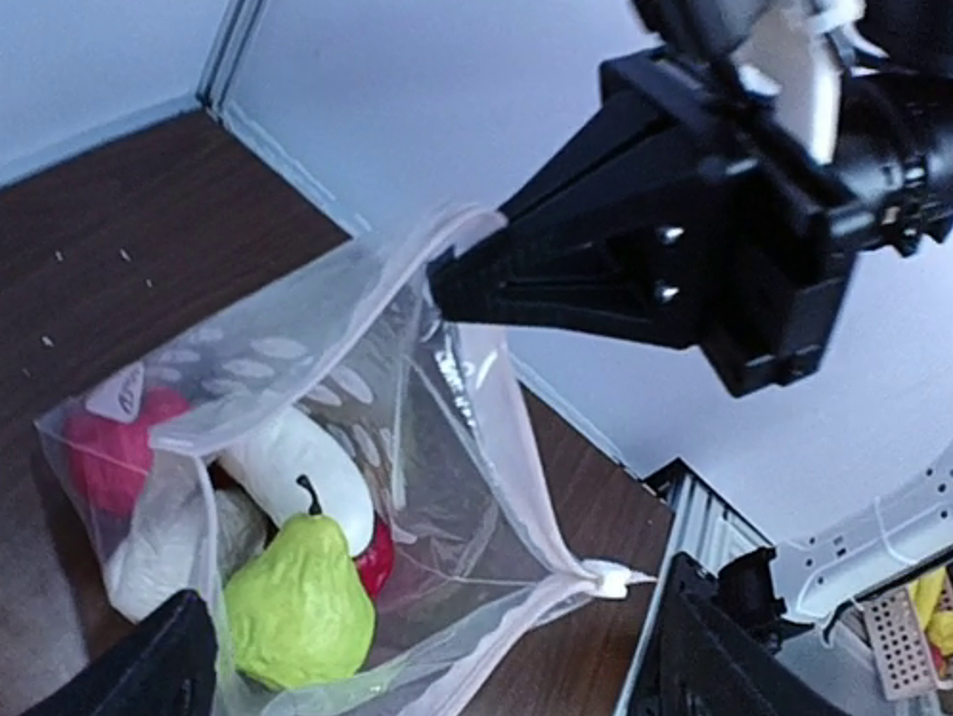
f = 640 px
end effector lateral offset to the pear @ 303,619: 5.5 cm left.
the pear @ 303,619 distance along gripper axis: 10.1 cm.
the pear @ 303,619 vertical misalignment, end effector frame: 13.2 cm down.
